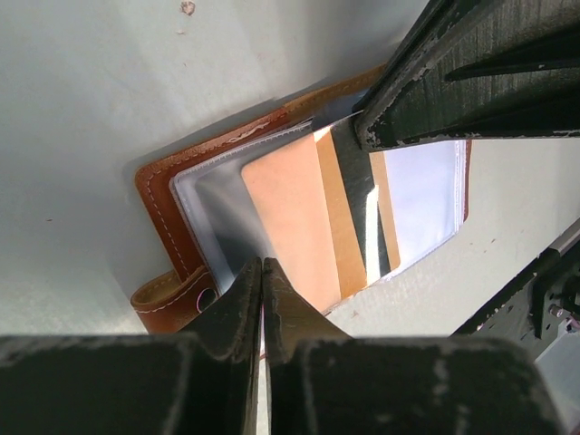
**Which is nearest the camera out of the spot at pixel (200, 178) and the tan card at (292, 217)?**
the spot at pixel (200, 178)

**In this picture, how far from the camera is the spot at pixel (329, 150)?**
0.146 metres

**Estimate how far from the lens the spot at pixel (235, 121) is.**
0.132 metres

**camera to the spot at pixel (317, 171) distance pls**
0.148 metres

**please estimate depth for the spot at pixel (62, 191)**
0.110 metres

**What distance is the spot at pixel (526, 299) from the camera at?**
0.323 metres

